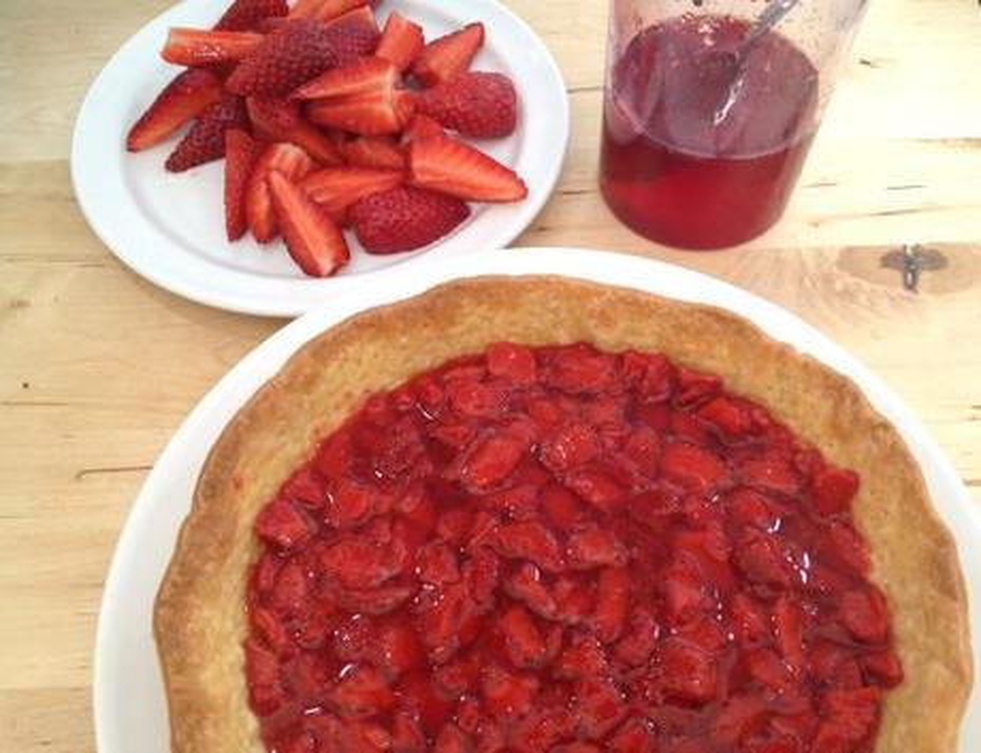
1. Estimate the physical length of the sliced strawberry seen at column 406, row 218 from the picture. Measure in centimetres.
Best guess, 4.0 centimetres.
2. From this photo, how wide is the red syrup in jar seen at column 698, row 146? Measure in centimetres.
Around 7.6 centimetres across.
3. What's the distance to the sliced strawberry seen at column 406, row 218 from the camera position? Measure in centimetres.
It's about 53.5 centimetres away.
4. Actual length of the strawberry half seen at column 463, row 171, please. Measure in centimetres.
4.2 centimetres.
